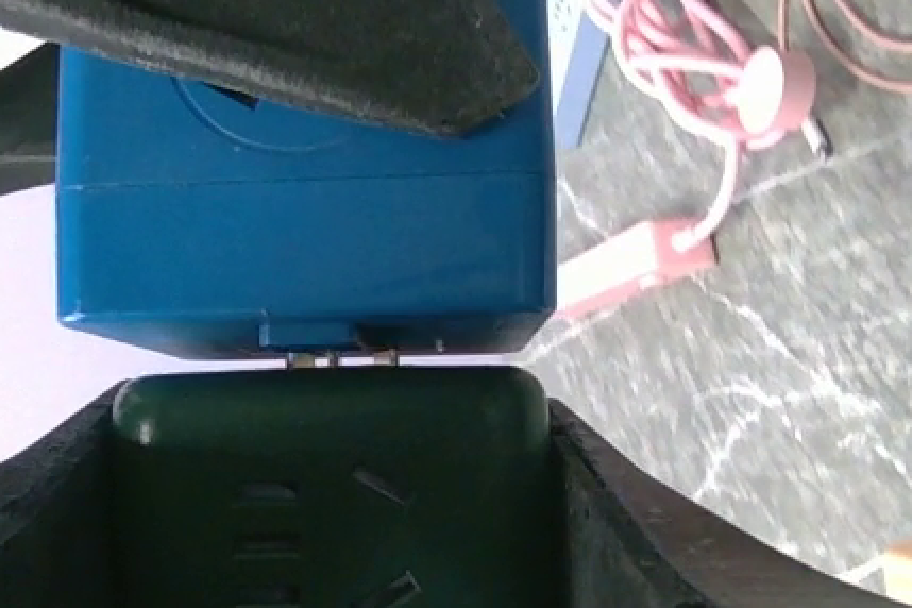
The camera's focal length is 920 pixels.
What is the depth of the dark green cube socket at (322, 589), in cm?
11.3
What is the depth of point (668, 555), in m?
0.084
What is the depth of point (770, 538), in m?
0.493
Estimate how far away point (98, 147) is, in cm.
10.9
